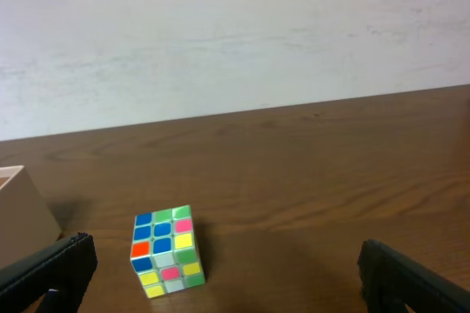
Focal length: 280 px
Prompt: Judging by the image, how wide do you think the bright puzzle cube is in cm? No need to be exact.
Response: 6 centimeters

Prompt: Report the depth value at the bright puzzle cube. Use cm. No need to be exact.
Response: 24 centimeters

